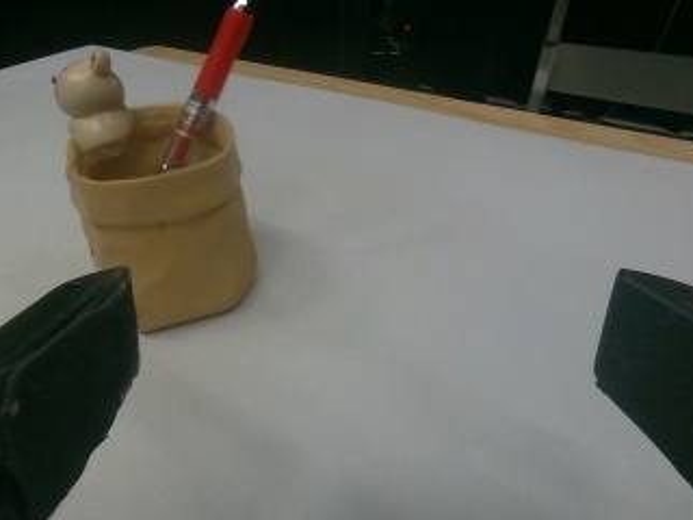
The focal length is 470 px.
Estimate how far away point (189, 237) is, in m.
0.18
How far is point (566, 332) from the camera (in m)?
0.21
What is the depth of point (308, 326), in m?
0.21
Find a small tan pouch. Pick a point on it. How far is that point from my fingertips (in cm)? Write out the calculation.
Where the fingertips would meet: pixel (354, 287), depth ~ 11.2 cm
Small tan pouch: pixel (167, 219), depth ~ 17.5 cm
Forward = object depth - fingertip depth = 17.5 - 11.2 = 6.3 cm
Right of the fingertips ~ -6.4 cm
Down from the fingertips ~ -2.1 cm
Distance = sqrt(forward**2 + right**2 + down**2) = sqrt(6.3**2 + (-6.4)**2 + (-2.1)**2) = 9.2 cm
